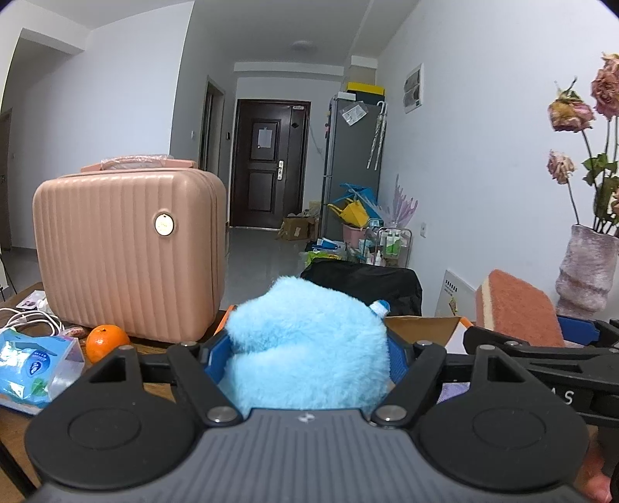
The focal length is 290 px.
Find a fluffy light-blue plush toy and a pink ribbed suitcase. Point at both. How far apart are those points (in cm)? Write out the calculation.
Fluffy light-blue plush toy: at (309, 344), depth ≈ 11.9 cm
Pink ribbed suitcase: at (128, 255), depth ≈ 31.1 cm
Difference in the image plane ≈ 22.8 cm
Depth difference = 31.1 − 11.9 = 19.2 cm
Straight-line distance = √(difference in the image plane² + depth difference²) = √(22.8² + 19.2²) = 29.8 cm
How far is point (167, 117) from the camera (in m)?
2.14
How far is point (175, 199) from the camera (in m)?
0.30
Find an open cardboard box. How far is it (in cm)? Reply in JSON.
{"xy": [421, 325], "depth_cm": 37.4}
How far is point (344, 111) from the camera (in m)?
2.60
